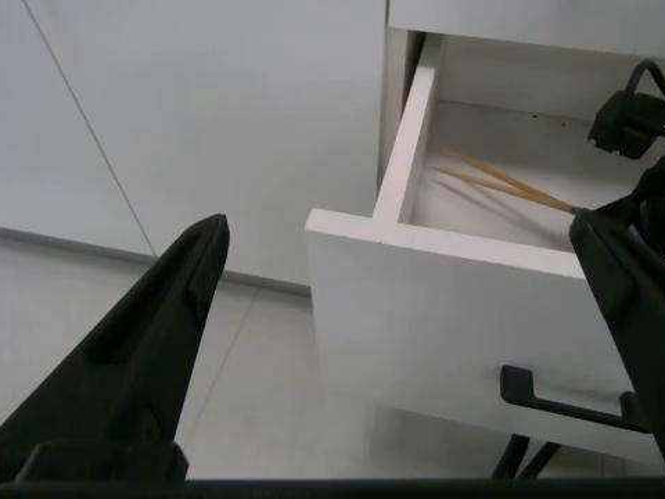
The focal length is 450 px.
Tell me by how much the spot at pixel (496, 401) is farther from the camera than the spot at pixel (450, 300). I need it in cm.
8.3

depth from camera for the spot at pixel (13, 221)
I need it in cm.
86.1

Work out which of the spot at pixel (269, 31) and the spot at pixel (197, 440) is closer to the camera.
spot at pixel (269, 31)

Find the depth of the spot at pixel (632, 130). I need it in cm.
32.2

Tell me the distance from the camera to the spot at pixel (197, 467). I need it in cm.
68.9

The spot at pixel (13, 221) and the spot at pixel (450, 300): distance (cm)?
87.7

How far is it from the spot at pixel (197, 440) over to the spot at pixel (632, 130) (cm)?
69.7

